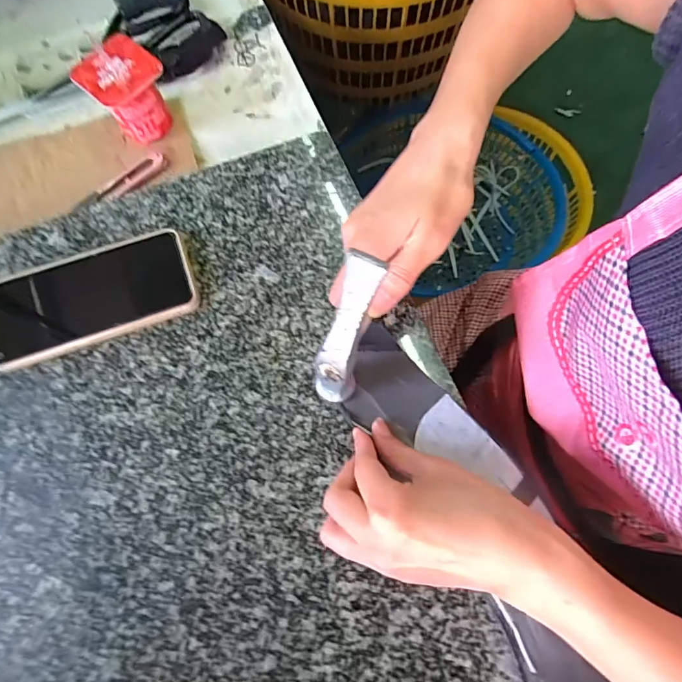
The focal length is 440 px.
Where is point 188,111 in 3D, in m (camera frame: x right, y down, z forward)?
(-0.154, -0.231, 0.444)

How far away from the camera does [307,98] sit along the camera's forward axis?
0.447 m

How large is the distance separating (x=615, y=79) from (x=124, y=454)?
1.633 meters

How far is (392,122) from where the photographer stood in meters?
1.012

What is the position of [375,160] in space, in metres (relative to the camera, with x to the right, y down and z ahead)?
(0.083, -0.437, 1.067)

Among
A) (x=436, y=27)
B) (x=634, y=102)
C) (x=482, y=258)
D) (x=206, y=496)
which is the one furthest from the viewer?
(x=634, y=102)

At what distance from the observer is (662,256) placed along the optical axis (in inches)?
8.86

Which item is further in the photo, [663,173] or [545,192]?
[545,192]

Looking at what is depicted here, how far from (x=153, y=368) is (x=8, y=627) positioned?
0.191 meters

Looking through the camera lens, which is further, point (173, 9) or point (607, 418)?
point (173, 9)

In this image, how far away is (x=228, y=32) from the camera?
1.573ft

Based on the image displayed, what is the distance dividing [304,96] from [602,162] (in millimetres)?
1458

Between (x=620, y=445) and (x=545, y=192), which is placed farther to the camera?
(x=545, y=192)

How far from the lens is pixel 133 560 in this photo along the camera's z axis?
304 millimetres

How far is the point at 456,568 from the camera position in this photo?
243 millimetres

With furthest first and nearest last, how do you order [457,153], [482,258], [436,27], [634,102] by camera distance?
[634,102] > [482,258] > [436,27] > [457,153]

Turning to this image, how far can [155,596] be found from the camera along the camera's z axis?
297 mm

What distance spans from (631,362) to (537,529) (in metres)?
0.107

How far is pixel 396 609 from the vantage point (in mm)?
296

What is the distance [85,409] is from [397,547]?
253 millimetres

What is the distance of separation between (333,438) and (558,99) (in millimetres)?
1477

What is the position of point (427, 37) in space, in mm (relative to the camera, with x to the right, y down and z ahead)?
(129, -451, 653)

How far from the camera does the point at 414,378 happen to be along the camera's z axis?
0.342m
